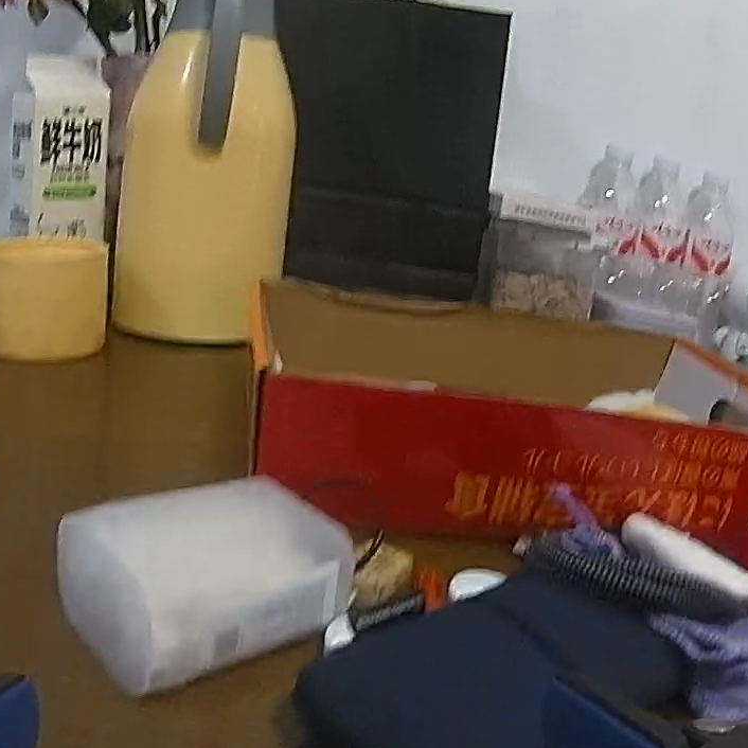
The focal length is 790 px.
Pulling the red cardboard box at (552, 464) toward the side edge of the photo it's farthest from: left or right?
left
Suppose you list the objects from nearest to farthest relative to the camera. Is the dark blue zip pouch at (455, 699) listed earlier than the yellow jug at (203, 167)?
yes
